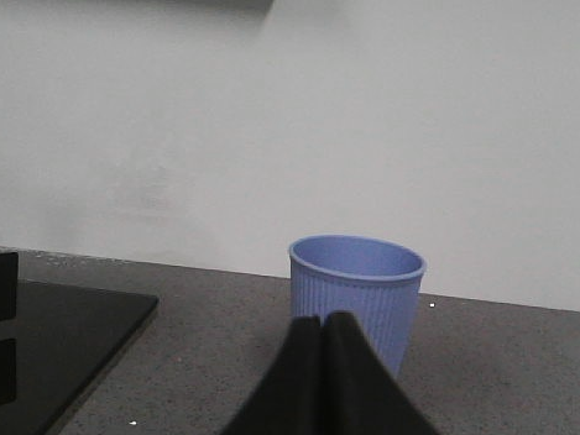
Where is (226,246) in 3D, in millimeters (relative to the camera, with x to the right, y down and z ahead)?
(-65, 30, 635)

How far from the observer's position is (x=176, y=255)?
0.642 metres

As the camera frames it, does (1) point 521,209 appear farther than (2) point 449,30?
Yes

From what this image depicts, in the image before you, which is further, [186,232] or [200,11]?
[186,232]

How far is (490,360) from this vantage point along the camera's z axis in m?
0.496

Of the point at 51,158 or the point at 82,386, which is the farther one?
the point at 51,158

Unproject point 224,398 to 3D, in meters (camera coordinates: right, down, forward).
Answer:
(-0.042, 0.117, 0.405)

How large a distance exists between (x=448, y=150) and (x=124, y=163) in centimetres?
32.2

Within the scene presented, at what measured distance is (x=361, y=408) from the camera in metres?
0.076

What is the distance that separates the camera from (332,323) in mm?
109

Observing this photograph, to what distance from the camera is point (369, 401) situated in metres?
0.078

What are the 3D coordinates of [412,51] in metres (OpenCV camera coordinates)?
(0.116, -0.158, 0.568)

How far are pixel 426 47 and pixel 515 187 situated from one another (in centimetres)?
16.4

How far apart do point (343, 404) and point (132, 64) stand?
56.1 cm

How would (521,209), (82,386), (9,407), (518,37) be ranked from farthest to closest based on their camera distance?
(521,209), (518,37), (82,386), (9,407)

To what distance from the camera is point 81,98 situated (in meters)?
0.600

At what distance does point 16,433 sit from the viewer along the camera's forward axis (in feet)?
1.122

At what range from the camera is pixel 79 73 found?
1.948 feet

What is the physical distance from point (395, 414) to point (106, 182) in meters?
0.586

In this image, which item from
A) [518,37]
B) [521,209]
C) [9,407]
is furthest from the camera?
[521,209]

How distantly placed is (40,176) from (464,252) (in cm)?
43.4

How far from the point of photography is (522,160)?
1.922 ft

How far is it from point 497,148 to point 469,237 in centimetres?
9.4
